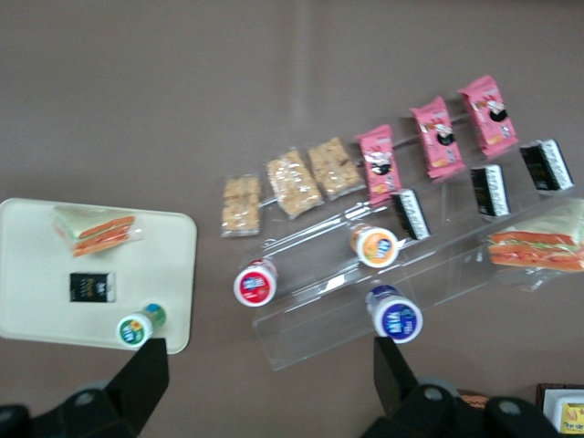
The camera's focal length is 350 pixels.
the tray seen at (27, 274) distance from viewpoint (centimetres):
66.6
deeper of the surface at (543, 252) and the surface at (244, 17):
surface at (244, 17)
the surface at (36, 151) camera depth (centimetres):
65.6
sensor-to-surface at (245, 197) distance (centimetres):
61.2
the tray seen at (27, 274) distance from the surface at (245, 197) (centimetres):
45.1
